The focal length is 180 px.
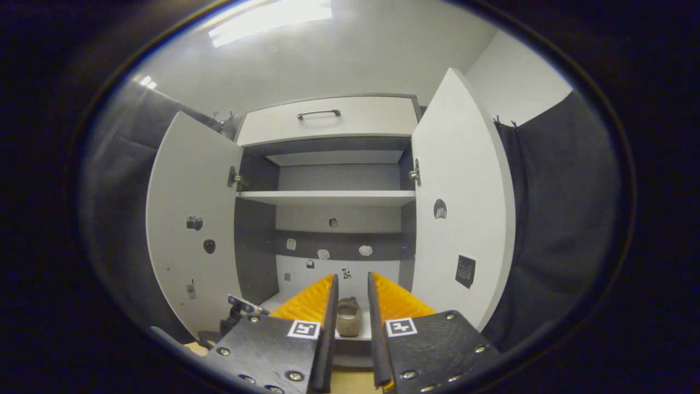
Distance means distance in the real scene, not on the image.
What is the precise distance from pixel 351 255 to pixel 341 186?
303 mm

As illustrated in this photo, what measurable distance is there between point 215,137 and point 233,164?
0.349ft

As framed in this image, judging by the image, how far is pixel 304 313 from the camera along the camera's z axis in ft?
0.26

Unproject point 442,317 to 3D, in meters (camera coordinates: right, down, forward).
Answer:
(0.046, 0.066, 0.060)

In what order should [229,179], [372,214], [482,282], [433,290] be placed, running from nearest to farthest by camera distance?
[482,282] → [433,290] → [229,179] → [372,214]

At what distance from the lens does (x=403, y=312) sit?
81 mm

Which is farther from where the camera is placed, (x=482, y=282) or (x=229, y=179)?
(x=229, y=179)

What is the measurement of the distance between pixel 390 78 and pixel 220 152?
3.716 ft

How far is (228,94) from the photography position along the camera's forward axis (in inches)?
33.52

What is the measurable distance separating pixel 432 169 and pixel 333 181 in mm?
451

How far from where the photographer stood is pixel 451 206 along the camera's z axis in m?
0.20

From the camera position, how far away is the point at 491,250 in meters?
0.11

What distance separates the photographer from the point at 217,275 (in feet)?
0.96

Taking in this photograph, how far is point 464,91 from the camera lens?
5.16 inches

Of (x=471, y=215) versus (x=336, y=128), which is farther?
(x=336, y=128)

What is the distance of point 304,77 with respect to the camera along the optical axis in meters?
0.86

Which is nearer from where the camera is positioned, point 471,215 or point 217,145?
point 471,215

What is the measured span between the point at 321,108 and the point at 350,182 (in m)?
0.34

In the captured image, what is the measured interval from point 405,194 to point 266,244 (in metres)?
0.53

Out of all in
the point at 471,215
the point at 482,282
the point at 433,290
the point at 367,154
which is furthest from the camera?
the point at 367,154

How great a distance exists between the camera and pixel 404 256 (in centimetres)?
53.2

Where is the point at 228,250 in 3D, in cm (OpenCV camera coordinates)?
(-32.0, 14.6, 35.5)

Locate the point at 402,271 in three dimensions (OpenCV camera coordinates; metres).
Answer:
(0.178, 0.280, 0.551)
